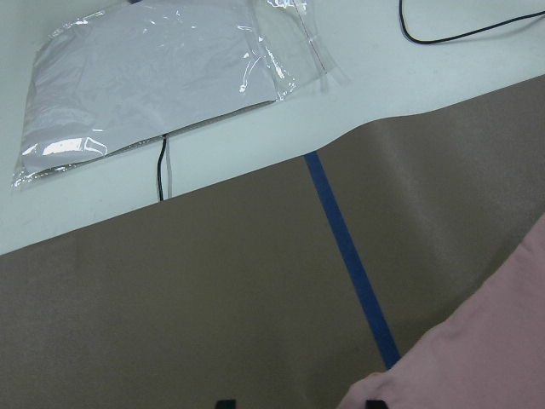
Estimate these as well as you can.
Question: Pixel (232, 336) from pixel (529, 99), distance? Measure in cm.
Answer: around 26.6 cm

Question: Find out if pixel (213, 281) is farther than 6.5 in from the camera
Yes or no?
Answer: yes

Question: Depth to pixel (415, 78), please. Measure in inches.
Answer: around 17.9 in

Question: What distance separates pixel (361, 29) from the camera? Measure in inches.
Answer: around 20.1 in

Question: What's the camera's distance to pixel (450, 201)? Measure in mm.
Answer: around 260 mm

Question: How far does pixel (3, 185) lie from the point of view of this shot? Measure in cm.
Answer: around 50.3 cm

